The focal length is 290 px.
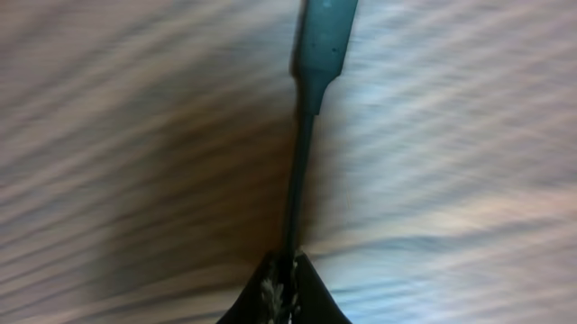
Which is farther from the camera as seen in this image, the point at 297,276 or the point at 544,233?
the point at 544,233

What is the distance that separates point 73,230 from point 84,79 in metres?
0.049

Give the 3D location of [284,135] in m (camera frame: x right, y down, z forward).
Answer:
(-0.002, -0.009, 0.091)

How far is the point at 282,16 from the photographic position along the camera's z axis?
8.6cm

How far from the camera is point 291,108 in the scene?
9.0cm

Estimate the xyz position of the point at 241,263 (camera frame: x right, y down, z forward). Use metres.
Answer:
(-0.016, 0.034, 0.098)

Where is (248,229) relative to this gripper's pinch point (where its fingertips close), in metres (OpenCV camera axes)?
(-0.013, -0.012, 0.001)

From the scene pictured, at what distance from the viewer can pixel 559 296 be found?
0.329 ft

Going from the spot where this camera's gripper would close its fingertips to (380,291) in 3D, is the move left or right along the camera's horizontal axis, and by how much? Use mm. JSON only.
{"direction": "right", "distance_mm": 32}

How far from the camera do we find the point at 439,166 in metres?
0.093

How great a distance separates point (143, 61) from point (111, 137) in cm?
2.6

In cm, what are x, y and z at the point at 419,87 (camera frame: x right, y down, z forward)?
(4.0, -2.3, 8.9)

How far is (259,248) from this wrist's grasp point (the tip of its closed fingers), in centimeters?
1.1

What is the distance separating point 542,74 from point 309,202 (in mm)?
81

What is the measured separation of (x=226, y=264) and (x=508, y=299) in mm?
98

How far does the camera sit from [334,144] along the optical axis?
92 mm

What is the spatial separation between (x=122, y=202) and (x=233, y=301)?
5.0cm

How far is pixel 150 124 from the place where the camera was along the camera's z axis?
0.091 metres

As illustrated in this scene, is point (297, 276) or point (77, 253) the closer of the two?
point (297, 276)

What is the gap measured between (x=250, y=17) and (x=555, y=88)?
9.6 centimetres

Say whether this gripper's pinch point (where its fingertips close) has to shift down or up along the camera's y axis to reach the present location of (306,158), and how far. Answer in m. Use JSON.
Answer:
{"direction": "up", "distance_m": 0.035}

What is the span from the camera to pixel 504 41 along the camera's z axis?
0.285ft

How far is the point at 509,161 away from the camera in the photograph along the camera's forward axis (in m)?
0.093

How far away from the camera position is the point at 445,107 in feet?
0.295
